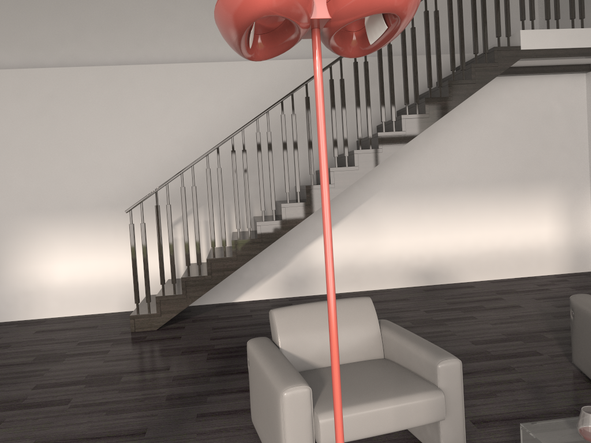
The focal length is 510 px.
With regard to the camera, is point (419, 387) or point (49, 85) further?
point (49, 85)

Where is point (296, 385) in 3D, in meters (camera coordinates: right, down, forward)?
(0.00, 0.83, 2.32)

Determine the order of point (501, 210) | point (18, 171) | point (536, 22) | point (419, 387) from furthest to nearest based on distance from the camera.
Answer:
point (536, 22) > point (501, 210) > point (18, 171) > point (419, 387)

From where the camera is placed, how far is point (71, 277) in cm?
620

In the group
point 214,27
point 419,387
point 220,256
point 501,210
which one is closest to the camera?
point 419,387

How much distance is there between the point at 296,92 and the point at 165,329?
10.6ft

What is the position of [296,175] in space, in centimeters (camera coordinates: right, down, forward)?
(2, -28, 548)

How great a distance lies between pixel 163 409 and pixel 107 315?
3.07 meters

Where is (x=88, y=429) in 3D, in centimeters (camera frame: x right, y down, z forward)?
(-128, 142, 318)

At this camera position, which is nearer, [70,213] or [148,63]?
[70,213]

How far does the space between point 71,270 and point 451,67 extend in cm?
504

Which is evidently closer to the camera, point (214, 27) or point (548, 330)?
point (548, 330)

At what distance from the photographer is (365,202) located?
659 cm

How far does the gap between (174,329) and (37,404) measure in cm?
183

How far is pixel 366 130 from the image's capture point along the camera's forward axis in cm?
656

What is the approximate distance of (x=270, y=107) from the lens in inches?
213

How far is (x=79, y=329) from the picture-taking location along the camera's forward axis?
559 cm

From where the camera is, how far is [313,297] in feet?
21.0

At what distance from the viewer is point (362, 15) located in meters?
0.80

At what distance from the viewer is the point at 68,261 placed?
6.19 metres

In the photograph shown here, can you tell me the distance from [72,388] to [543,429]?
3260 millimetres

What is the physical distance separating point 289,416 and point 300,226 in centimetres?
426

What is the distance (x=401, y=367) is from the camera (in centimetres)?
282
